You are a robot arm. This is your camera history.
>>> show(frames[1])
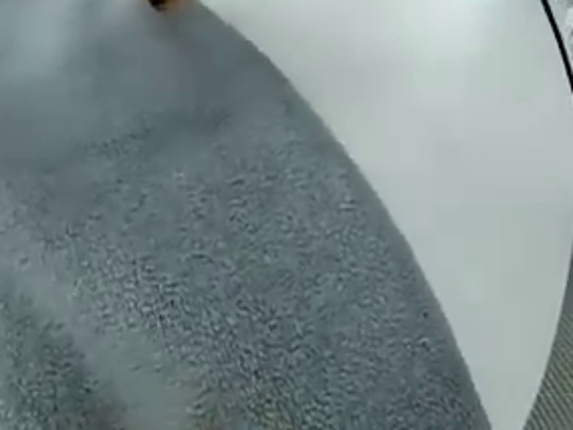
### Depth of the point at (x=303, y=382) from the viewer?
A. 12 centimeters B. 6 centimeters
A

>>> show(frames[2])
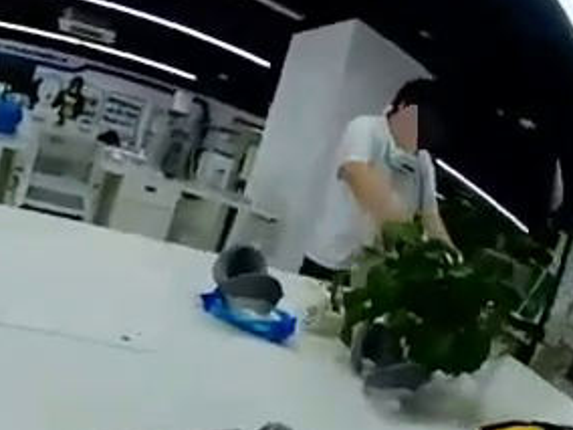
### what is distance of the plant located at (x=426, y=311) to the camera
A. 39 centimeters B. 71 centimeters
B

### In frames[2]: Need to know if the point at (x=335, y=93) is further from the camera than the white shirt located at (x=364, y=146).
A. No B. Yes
B

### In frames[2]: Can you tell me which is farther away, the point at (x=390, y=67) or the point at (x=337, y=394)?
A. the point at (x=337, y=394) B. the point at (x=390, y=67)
B

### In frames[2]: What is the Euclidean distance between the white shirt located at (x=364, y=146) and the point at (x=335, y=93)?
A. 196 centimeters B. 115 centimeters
A

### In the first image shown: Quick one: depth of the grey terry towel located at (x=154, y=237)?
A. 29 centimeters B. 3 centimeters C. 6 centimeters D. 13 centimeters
D

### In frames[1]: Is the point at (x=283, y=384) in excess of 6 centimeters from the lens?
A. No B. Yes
B

